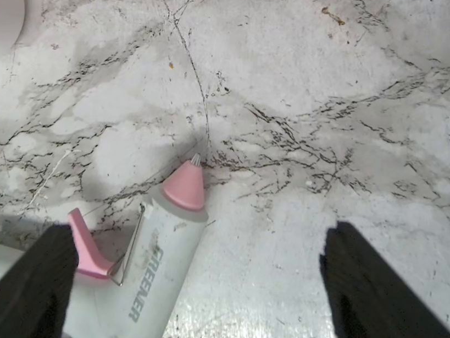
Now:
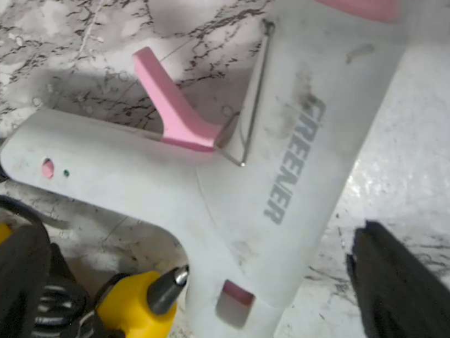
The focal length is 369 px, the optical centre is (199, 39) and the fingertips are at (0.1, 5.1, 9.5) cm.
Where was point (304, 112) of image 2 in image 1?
[153, 255]
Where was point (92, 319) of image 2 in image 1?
out of view
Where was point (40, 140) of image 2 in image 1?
out of view
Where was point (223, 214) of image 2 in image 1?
[106, 317]
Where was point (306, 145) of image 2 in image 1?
[153, 273]
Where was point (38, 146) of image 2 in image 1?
out of view
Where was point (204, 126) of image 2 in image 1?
[103, 261]
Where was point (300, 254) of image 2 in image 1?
out of view
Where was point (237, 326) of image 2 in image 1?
out of view
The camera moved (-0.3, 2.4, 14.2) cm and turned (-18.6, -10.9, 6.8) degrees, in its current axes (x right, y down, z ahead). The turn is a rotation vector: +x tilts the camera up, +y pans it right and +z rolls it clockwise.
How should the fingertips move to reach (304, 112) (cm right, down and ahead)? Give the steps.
Same point in image 1: (153, 255)
Lens distortion: small
Corrected for the turn = (153, 255) rotated by (18.6, 10.9, -6.8) degrees = (241, 115)
Disparity in x = 241 - 304 = -63 px
Pixels from centre = 241 - 199 = 42 px
Depth = (focal length · move right - pixels from centre · move ahead) / disparity = (369 · (-0.3) - 42 · 14.2) / (-63) = (-110.7 - 596.4) / (-63) = -707.1 / (-63) = 11.2 cm
Right of the camera = (x - centre x) · depth / focal length = (304 - 199) · 11.2 / 369 = 3.2 cm
Down from the camera = (y - centre y) · depth / focal length = (112 - 39) · 11.2 / 369 = 2.2 cm
From the fingertips = (right, down, depth) - fingertips = (3.2, 2.2, 11.2) - (0.1, 5.1, 9.5) = (3.1, -2.9, 1.7) cm
Between the fingers? no
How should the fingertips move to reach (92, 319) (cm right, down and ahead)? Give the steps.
Same point in image 1: out of view, so can't triangulate
Depth ≈ 16.2 cm
Right of the camera ≈ -4.7 cm
Down from the camera ≈ 11.4 cm
From the fingertips = (right, down, depth) - fingertips = (-4.7, 11.4, 16.2) - (0.1, 5.1, 9.5) = (-4.8, 6.3, 6.7) cm
Between the fingers? no
